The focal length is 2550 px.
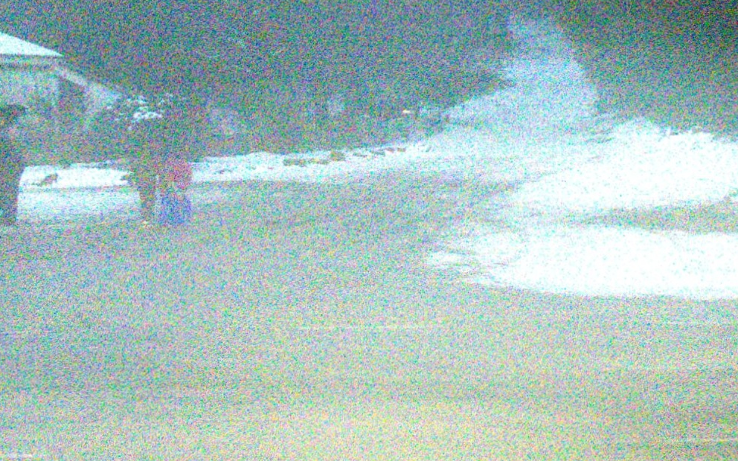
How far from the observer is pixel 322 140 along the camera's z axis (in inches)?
3022

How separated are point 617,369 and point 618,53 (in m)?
26.1

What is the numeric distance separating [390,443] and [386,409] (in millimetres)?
1403

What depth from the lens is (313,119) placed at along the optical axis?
76794mm

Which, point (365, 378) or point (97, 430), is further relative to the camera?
point (365, 378)

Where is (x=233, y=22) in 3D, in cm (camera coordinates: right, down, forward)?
(-390, -595, 7356)

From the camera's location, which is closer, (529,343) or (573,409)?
(573,409)

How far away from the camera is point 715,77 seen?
133ft

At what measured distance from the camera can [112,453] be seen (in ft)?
38.4

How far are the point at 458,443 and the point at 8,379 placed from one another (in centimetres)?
366

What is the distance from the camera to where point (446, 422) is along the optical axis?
12498 millimetres

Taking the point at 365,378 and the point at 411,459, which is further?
the point at 365,378

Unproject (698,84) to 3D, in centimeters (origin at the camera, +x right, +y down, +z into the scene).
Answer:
(519, -228, 3993)

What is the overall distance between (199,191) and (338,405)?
86.5 feet

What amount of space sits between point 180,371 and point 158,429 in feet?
8.83

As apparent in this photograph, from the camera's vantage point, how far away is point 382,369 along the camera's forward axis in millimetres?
15356

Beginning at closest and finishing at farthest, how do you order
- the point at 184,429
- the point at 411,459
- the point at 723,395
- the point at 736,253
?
the point at 411,459
the point at 184,429
the point at 723,395
the point at 736,253

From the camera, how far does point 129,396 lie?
13952 millimetres

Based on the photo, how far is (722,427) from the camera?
491 inches

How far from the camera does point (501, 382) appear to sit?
1503 cm

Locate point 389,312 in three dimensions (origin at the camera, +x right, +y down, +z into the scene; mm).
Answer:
(164, 646, 20227)

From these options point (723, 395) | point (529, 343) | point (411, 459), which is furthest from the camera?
point (529, 343)

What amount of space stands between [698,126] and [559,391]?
88.4 feet
